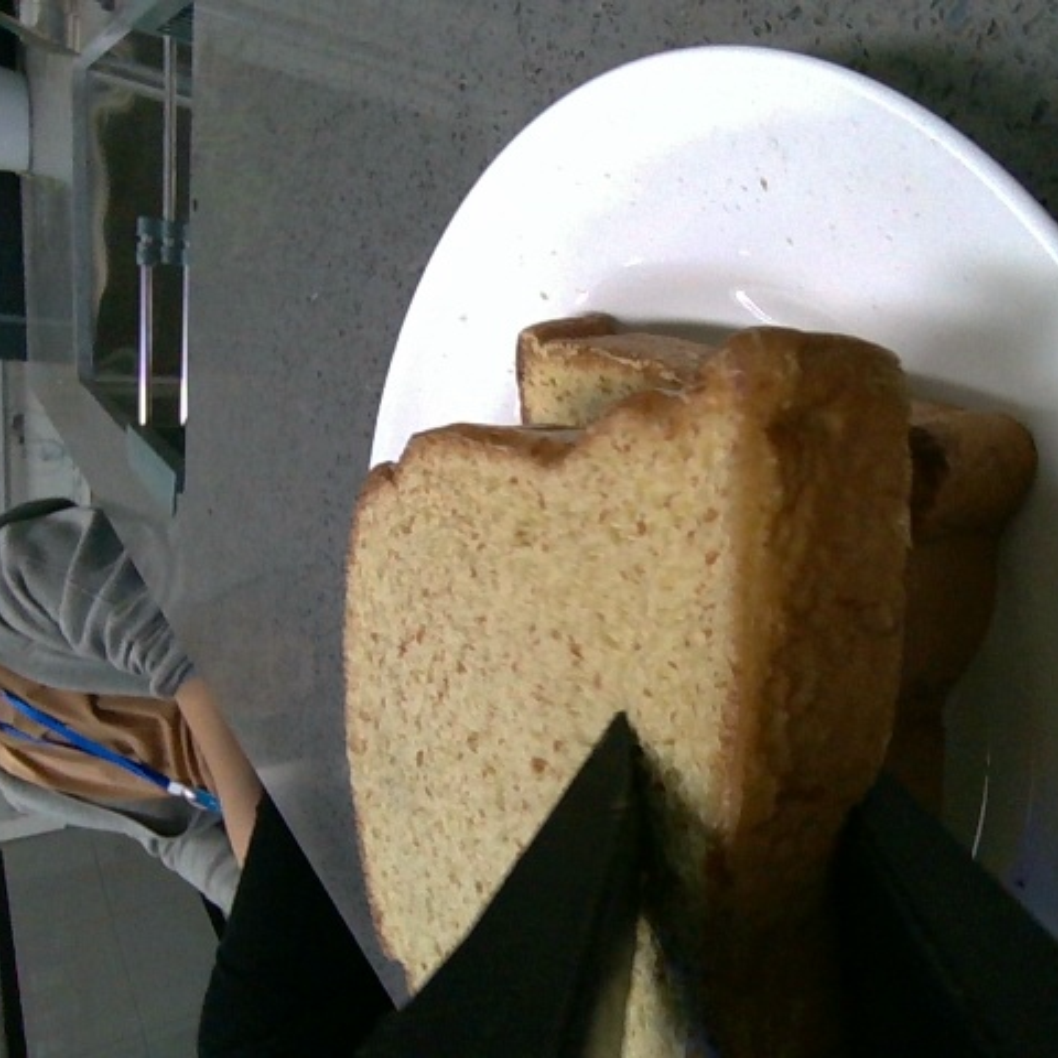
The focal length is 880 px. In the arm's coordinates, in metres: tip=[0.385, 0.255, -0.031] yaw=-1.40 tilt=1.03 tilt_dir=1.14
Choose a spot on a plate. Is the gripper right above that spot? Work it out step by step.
Plate: at (708, 188)
Going straight down, the gripper lands at: (926, 696)
Error right in the image ~ -0.033 m
Error up in the image ~ 0.079 m
Image right, in the arm's axes = (cos(yaw), sin(yaw)) = (cos(-1.40), sin(-1.40)) = (0.170, -0.985)
Image up, in the arm's axes = (-sin(yaw), cos(yaw)) = (0.985, 0.170)
Move = error right * image right + error up * image up = -0.033 * (0.170, -0.985) + 0.079 * (0.985, 0.170) = (0.072, 0.046) m
Goal = tip + move = (0.385, 0.255) + (0.072, 0.046) = (0.457, 0.301) m
Distance to move = sqrt(0.072**2 + 0.046**2) = 0.085 m
Lined up (within 0.02 m)? 0.085 >= 0.02, so no
